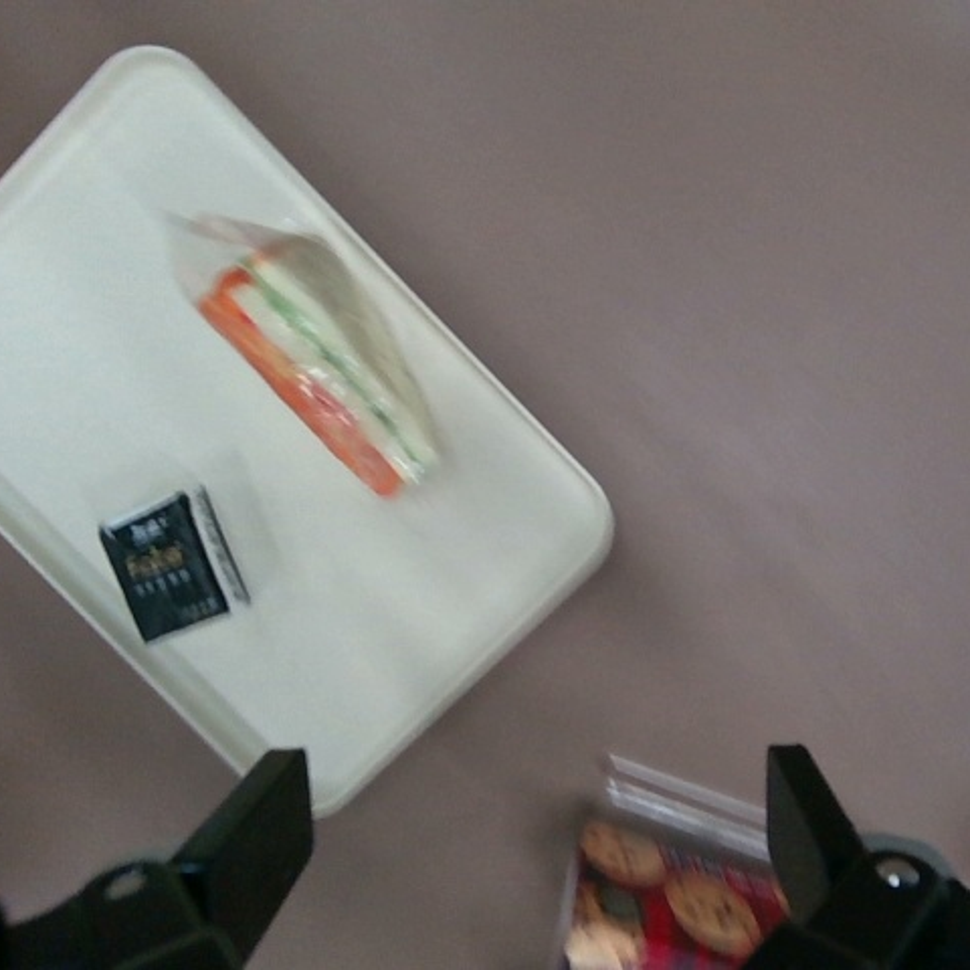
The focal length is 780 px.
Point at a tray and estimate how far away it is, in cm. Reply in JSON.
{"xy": [93, 399], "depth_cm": 44.3}
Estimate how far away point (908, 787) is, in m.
0.45
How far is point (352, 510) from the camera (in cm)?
44.3
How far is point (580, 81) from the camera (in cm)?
42.2
